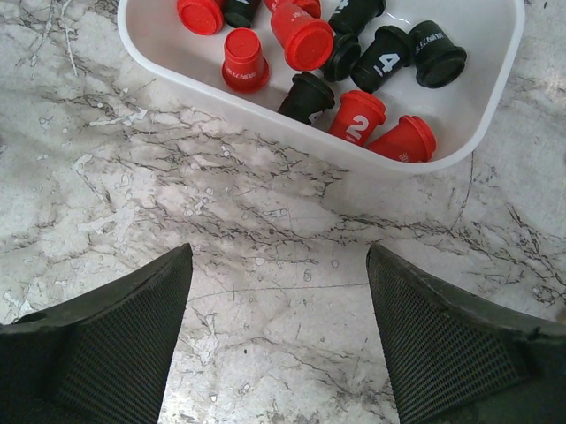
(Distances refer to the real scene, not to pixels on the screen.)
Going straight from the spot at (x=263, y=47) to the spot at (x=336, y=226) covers 15.8 cm.
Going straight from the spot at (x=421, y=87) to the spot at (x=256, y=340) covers 23.0 cm.
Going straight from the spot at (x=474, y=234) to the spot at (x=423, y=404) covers 19.8 cm.
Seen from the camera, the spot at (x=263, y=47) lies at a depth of 28.2 cm.
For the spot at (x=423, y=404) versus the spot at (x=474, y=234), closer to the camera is the spot at (x=423, y=404).
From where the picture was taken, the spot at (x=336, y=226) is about 25.9 cm away.
